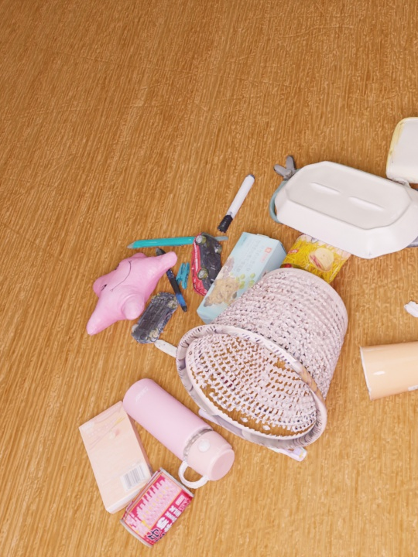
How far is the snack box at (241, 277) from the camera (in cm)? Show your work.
Opposite edges: (262, 234), (208, 323)
Real size parallel to the image plane ≈ 17.5 cm
Size in pixels = sqrt((262 - 208)^2 + (323 - 234)^2) = 104 px
Focal length ≈ 710 px
Depth = focal length * real size / size in pixels = 710 * 17.5 / 104 = 119.5 cm
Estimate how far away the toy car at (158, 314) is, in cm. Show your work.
Opposite edges: (171, 293), (139, 343)
Real size parallel to the image plane ≈ 10.2 cm
Size in pixels = sqrt((171 - 139)^2 + (343 - 293)^2) = 59 px
Depth = focal length * real size / size in pixels = 710 * 10.2 / 59 = 122.7 cm
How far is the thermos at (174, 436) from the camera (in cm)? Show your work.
Opposite edges: (139, 380), (219, 479)
Real size parallel to the image plane ≈ 19.2 cm
Size in pixels = sqrt((219 - 139)^2 + (479 - 380)^2) = 127 px
Depth = focal length * real size / size in pixels = 710 * 19.2 / 127 = 107.3 cm
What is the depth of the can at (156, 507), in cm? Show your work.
Opposite edges: (178, 481), (133, 536)
Real size parallel to the image plane ≈ 10.1 cm
Size in pixels = sqrt((178 - 133)^2 + (536 - 481)^2) = 71 px
Depth = focal length * real size / size in pixels = 710 * 10.1 / 71 = 101.0 cm
